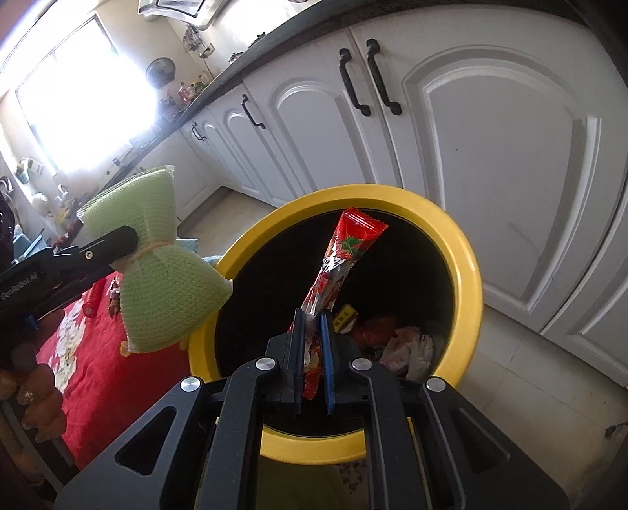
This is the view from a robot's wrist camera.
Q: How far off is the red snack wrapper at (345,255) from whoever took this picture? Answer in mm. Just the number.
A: 117
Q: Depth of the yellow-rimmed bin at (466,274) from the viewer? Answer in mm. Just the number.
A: 143
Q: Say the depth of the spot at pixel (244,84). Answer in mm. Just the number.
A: 514
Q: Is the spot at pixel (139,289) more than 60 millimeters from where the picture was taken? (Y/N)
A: Y
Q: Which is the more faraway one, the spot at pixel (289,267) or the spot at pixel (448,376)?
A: spot at pixel (289,267)
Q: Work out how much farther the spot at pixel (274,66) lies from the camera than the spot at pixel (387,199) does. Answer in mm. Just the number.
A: 162
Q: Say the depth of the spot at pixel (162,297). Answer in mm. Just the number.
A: 132
